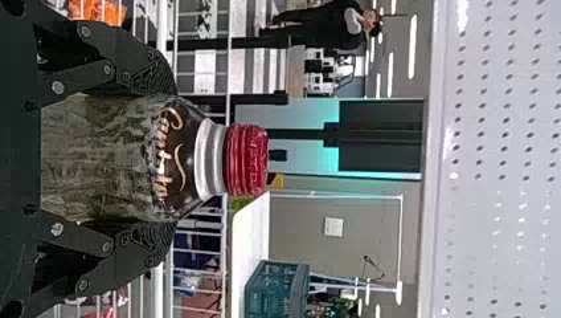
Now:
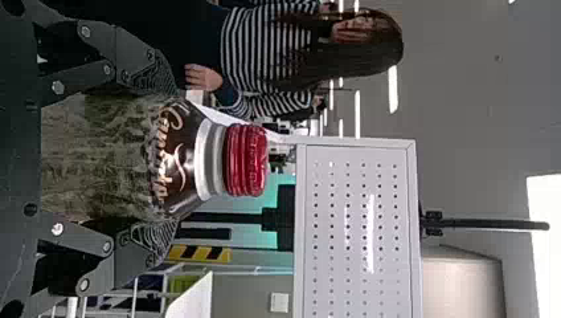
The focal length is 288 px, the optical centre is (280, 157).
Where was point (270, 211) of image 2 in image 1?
[334, 126]
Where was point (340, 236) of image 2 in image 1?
[498, 74]
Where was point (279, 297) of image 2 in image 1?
[333, 222]
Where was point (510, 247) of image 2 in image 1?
out of view
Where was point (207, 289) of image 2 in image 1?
[265, 209]
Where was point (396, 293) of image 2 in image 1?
out of view
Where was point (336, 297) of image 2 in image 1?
[487, 154]
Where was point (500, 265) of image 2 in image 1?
out of view
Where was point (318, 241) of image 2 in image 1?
[464, 82]
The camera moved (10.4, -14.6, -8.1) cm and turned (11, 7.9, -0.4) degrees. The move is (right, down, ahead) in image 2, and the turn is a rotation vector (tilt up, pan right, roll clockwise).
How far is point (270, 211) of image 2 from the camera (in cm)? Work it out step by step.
Match in image 1: (334, 126)
Lens distortion: small
Corrected for the turn = (334, 126) rotated by (-11, -7.9, 0.4) degrees = (294, 182)
Shift in y = 182 − 211 = -29 px
Pixels from centre = 182 − 157 = 25 px
Depth = (focal length × move down − pixels from centre × move ahead) / shift = (288 × (-14.6) − 25 × (-8.1)) / (-29) = (-4204.8 − (-202.5)) / (-29) = -4002.3 / (-29) = 138.0 cm
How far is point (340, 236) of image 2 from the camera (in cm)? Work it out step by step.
Match in image 1: (498, 74)
Lens distortion: small
Corrected for the turn = (498, 74) rotated by (-11, -7.9, 0.4) degrees = (436, 137)
Shift in y = 137 − 236 = -99 px
Pixels from centre = 137 − 157 = -20 px
Depth = (focal length × move down − pixels from centre × move ahead) / shift = (288 × (-14.6) − (-20) × (-8.1)) / (-99) = (-4204.8 − 162) / (-99) = -4366.8 / (-99) = 44.1 cm
